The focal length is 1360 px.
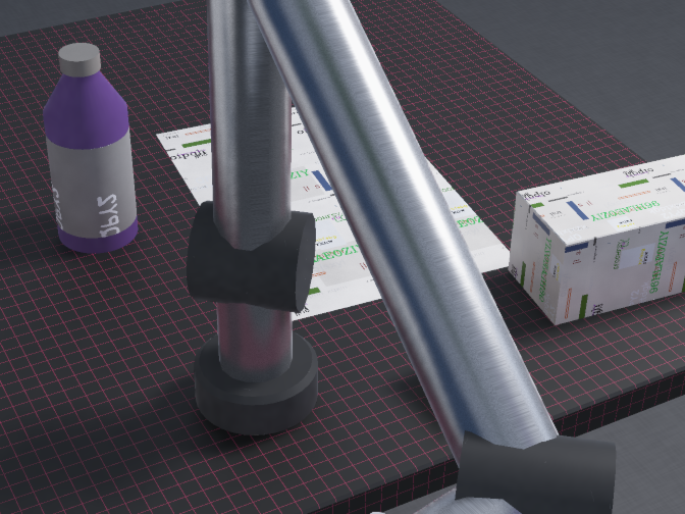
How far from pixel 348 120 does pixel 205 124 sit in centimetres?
58.8

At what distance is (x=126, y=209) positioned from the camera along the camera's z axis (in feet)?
3.549

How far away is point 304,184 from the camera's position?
1174 millimetres

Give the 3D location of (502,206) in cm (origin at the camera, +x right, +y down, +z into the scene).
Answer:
(13.5, -4.3, 115.1)

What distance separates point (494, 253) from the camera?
3.594ft

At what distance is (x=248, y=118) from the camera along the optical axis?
2.622 feet

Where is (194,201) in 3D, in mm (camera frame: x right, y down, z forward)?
(-125, -47, 1150)

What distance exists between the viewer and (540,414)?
63.8 cm

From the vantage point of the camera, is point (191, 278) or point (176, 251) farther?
point (176, 251)

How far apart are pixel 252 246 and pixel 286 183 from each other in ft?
0.148

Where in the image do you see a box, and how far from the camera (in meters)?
[646, 232], 1.003 meters

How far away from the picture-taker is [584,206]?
40.06 inches

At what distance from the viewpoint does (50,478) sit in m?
0.886

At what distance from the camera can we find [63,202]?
41.98 inches

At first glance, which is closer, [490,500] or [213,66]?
[490,500]

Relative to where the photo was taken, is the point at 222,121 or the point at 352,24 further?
the point at 222,121

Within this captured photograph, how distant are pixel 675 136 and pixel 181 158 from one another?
1546 millimetres

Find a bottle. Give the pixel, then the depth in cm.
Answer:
[90,155], 103.4 cm

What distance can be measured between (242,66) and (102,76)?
0.918 feet
